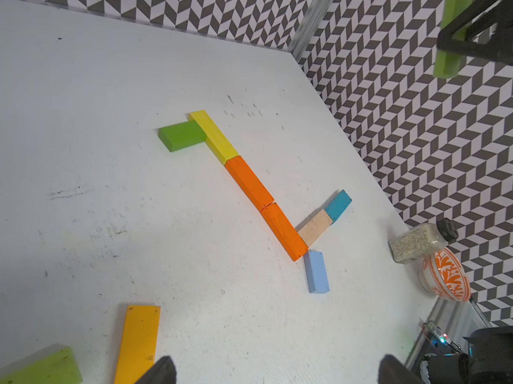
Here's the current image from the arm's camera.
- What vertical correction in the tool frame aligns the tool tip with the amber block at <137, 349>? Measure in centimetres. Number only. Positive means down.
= 10.9
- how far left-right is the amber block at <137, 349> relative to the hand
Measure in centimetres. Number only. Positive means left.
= 11.6
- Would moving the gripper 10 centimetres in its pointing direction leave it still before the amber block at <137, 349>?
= no
